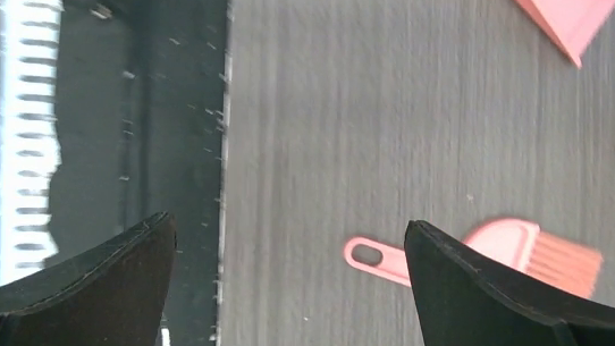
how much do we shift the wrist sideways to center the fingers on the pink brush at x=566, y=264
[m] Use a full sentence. For the fingers to line up with the pink brush at x=566, y=264, the hand should shift 0.204 meters to the right.
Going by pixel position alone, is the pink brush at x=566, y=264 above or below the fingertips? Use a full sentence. In the 2D image, the pink brush at x=566, y=264 is below the fingertips.
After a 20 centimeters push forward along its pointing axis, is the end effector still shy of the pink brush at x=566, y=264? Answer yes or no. no
